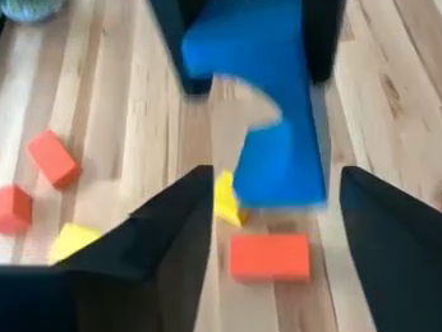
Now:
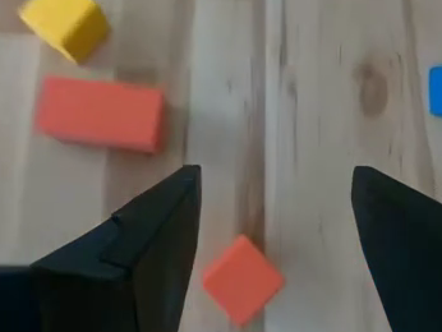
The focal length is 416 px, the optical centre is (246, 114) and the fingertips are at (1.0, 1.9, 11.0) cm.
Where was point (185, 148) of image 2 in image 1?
[326, 275]
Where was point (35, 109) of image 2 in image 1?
[220, 262]
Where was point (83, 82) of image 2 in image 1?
[250, 237]
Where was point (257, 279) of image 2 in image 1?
out of view
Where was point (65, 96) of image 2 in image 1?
[246, 248]
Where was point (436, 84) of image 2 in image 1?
out of view
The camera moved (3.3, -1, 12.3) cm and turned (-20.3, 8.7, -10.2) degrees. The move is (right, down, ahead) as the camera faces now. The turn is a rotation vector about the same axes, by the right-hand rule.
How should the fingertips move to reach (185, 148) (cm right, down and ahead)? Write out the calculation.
In image 1: (326, 275)
Lens distortion: small
Without the rotation = (326, 275) rotated by (20.3, -8.7, 10.2) degrees = (244, 125)
Disparity in x = 244 - 185 = 59 px
Pixels from centre = 244 - 246 = -2 px
Depth = (focal length * move right - pixels from centre * move ahead) / disparity = (416 * 3.3 - (-2) * 12.3) / 59 = (1372.8 - (-24.6)) / 59 = 1397.4 / 59 = 23.7 cm
Right of the camera = (x - centre x) * depth / focal length = (185 - 246) * 23.7 / 416 = -3.5 cm
Down from the camera = (y - centre y) * depth / focal length = (148 - 114) * 23.7 / 416 = 1.9 cm
Offset = (right, down, depth) - fingertips = (-3.5, 1.9, 23.7) - (1.0, 1.9, 11.0) = (-4.5, 0.0, 12.7) cm
Between the fingers? no
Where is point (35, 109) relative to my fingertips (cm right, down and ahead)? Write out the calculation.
In image 1: (220, 262)
Lens distortion: small
Without the rotation = (220, 262) rotated by (20.3, -8.7, 10.2) degrees = (146, 99)
Disparity in x = 146 - 35 = 111 px
Pixels from centre = 146 - 246 = -100 px
Depth = (focal length * move right - pixels from centre * move ahead) / disparity = (416 * 3.3 - (-100) * 12.3) / 111 = (1372.8 - (-1230)) / 111 = 2602.8 / 111 = 23.4 cm
Right of the camera = (x - centre x) * depth / focal length = (35 - 246) * 23.4 / 416 = -11.9 cm
Down from the camera = (y - centre y) * depth / focal length = (109 - 114) * 23.4 / 416 = -0.3 cm
Offset = (right, down, depth) - fingertips = (-11.9, -0.3, 23.4) - (1.0, 1.9, 11.0) = (-12.9, -2.2, 12.4) cm
Between the fingers? no
